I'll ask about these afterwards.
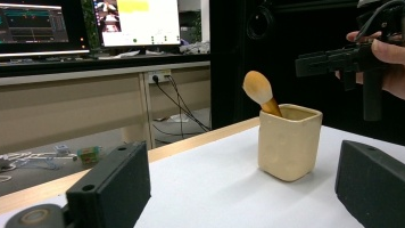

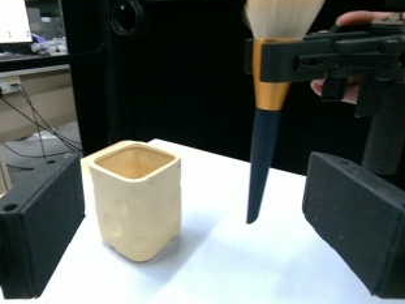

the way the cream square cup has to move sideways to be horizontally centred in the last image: right.
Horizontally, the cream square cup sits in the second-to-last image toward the right.
